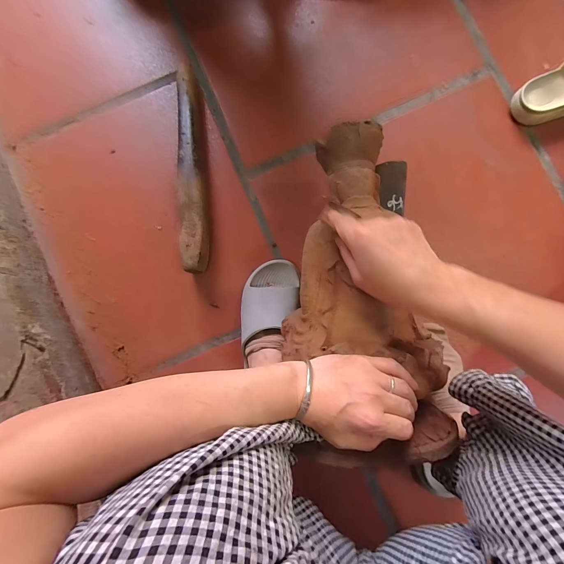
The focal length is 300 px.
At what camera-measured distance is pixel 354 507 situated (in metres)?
0.523

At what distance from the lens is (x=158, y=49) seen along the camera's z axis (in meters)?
0.616

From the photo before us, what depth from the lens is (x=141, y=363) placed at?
56.3 centimetres

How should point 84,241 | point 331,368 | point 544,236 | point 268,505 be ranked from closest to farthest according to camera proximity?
point 268,505
point 331,368
point 544,236
point 84,241

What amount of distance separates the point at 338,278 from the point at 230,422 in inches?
7.56

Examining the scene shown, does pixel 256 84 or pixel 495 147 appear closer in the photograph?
pixel 495 147

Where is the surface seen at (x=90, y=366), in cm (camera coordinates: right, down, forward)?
(-35.4, 15.7, 55.6)

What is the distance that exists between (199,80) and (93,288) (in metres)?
0.466

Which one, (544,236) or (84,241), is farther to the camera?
(84,241)

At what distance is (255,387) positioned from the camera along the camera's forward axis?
0.267 m

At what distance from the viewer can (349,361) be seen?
0.986 feet

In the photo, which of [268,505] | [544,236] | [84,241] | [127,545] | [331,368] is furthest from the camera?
[84,241]

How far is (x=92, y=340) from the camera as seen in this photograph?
0.562m

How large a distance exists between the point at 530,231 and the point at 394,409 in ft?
1.500

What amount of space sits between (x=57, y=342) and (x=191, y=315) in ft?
0.746

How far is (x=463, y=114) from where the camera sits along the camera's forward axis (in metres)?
0.547

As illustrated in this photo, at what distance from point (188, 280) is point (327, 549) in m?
0.433

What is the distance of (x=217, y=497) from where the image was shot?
0.535ft

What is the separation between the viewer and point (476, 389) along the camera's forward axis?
1.041 feet

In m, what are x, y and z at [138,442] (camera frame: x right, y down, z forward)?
(-0.094, 0.105, 0.197)

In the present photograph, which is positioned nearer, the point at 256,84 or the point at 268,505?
the point at 268,505

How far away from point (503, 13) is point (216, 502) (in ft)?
2.971

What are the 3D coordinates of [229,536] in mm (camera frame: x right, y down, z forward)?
(-26, 124, 146)
